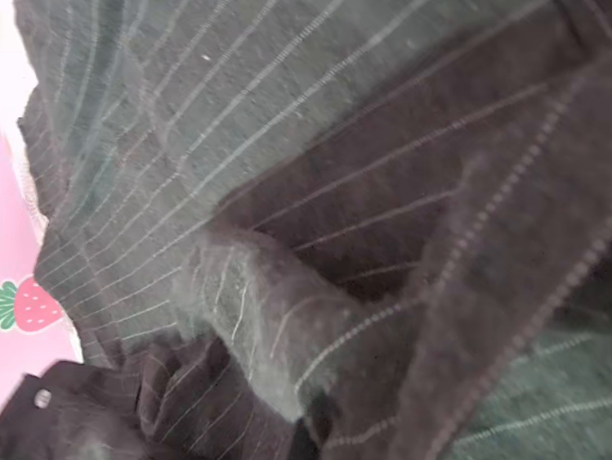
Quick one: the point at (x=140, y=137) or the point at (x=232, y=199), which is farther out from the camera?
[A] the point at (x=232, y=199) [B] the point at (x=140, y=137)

B

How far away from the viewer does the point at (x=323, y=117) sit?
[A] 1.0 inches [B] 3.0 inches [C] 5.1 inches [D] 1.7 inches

C

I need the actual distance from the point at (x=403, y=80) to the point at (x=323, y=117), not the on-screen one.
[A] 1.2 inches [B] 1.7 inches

A

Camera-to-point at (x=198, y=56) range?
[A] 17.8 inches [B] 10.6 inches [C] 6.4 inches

C

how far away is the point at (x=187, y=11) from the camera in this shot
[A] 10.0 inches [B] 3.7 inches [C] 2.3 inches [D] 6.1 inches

D

